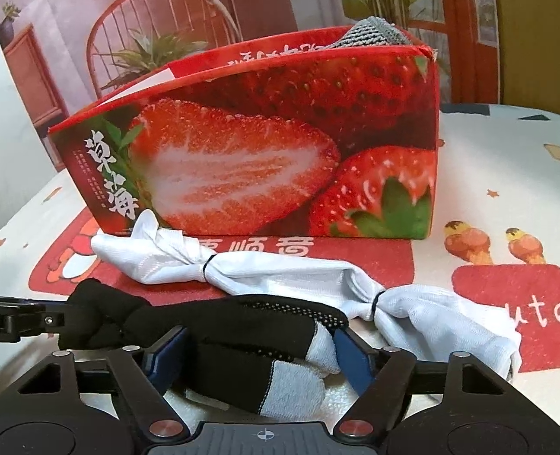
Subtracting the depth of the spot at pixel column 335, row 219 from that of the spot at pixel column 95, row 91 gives 47 cm.
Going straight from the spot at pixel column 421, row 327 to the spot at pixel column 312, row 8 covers 59 cm.
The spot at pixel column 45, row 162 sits 87 cm from the camera.
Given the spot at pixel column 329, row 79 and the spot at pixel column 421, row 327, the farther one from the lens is the spot at pixel column 329, row 79.
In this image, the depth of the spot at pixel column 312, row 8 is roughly 50 cm.
